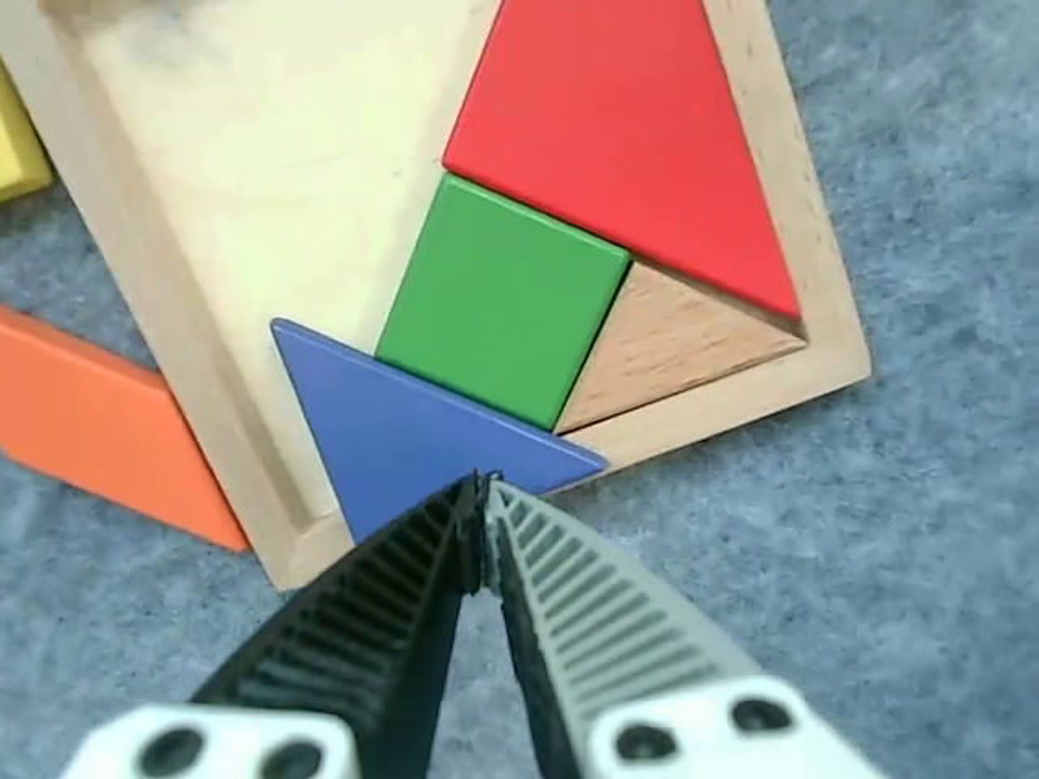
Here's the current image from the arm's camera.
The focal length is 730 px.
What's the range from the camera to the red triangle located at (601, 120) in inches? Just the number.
4.9
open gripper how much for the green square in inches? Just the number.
1.4
